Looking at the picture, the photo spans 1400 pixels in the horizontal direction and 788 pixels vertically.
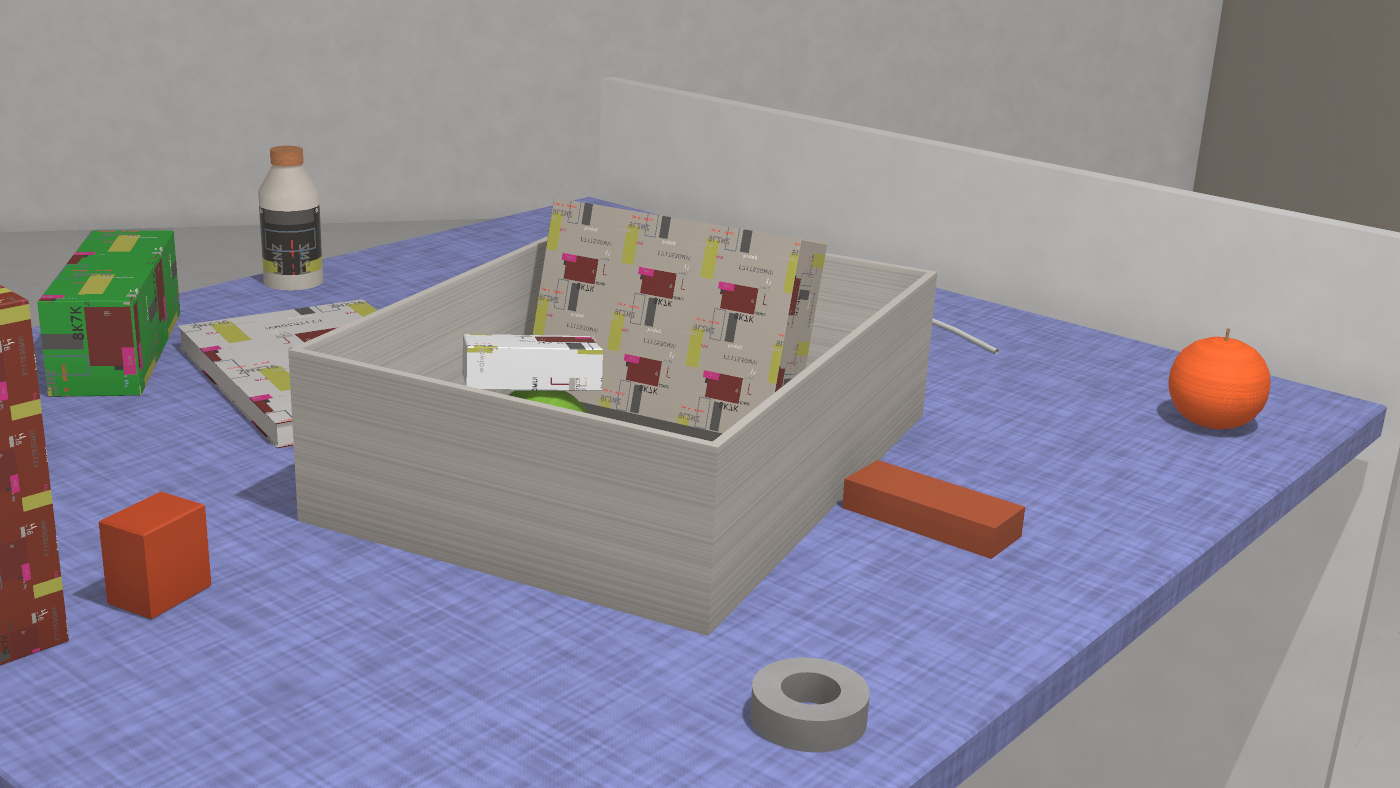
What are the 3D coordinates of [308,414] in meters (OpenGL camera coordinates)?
(-0.250, -0.013, -1.002)

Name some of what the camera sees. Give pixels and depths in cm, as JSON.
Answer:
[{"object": "block", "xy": [934, 508], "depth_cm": 104.3}]

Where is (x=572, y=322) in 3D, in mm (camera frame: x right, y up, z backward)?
(-98, 55, -1202)

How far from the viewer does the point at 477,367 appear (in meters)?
1.031

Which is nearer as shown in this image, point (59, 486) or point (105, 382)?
point (59, 486)

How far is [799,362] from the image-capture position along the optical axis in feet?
3.847

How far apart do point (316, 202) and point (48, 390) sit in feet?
1.145

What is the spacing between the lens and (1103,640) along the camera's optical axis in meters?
0.949

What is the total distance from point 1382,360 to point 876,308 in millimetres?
458

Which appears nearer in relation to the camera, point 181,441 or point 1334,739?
point 181,441

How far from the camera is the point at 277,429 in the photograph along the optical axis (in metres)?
1.141

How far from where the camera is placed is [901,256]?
1635 millimetres

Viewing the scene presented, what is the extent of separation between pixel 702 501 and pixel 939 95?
3.732m

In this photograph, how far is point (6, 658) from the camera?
2.815ft

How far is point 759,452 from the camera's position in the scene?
36.88 inches

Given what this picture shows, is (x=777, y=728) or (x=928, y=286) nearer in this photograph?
(x=777, y=728)

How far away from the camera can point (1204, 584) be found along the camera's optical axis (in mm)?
1506

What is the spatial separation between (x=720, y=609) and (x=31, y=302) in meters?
2.932
